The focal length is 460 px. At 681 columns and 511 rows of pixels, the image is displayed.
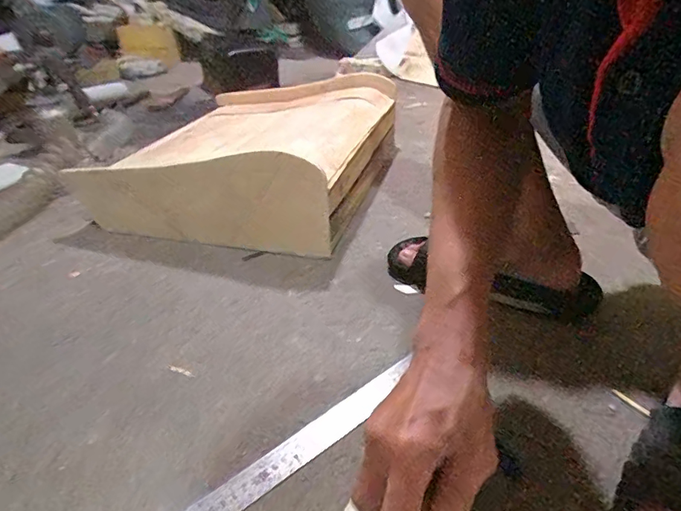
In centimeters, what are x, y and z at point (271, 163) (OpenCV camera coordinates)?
(-9.7, -12.9, 65.0)

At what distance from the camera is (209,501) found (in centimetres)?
38.3

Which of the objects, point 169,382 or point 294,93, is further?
point 294,93

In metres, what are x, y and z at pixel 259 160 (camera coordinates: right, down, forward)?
(-0.114, -0.134, 0.649)

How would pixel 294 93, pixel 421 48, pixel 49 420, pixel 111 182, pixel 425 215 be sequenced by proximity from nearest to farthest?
1. pixel 49 420
2. pixel 111 182
3. pixel 425 215
4. pixel 294 93
5. pixel 421 48

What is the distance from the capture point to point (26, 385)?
1.620ft

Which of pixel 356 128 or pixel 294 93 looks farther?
pixel 294 93

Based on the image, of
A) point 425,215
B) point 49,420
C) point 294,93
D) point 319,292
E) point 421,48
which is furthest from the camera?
point 421,48

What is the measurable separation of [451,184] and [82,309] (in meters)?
0.502

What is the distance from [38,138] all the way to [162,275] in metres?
0.842

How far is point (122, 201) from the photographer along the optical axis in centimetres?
71.4

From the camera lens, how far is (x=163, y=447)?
42.9 centimetres

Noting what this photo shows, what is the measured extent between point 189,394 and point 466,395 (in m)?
0.308

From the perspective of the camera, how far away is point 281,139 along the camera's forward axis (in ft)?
2.660

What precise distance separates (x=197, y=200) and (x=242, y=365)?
0.294m

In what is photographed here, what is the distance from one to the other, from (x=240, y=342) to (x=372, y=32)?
180.3 cm

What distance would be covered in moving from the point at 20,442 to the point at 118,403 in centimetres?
8.8

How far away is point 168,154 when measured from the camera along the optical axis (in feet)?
2.803

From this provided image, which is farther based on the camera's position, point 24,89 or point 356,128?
point 24,89

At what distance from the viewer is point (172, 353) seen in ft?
1.753

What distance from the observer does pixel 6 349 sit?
0.551m

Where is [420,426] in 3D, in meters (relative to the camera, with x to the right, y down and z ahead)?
(0.049, 0.105, 0.283)

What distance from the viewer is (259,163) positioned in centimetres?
65.1
